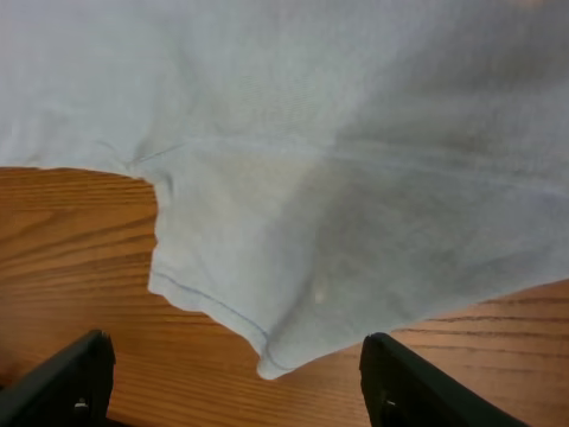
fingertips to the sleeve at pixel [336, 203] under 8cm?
no

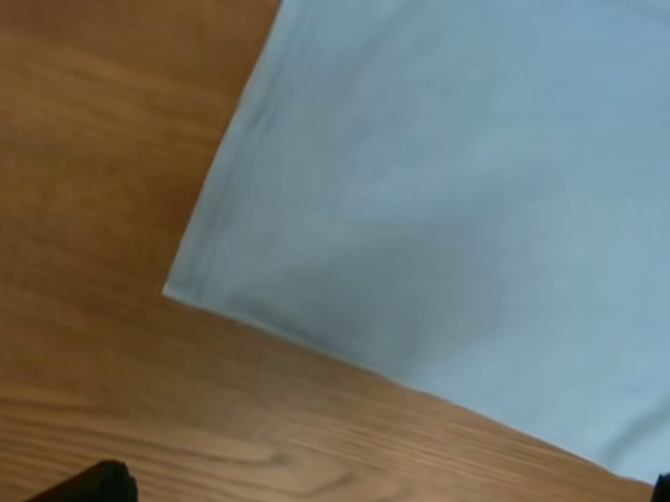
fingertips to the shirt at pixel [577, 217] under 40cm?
yes

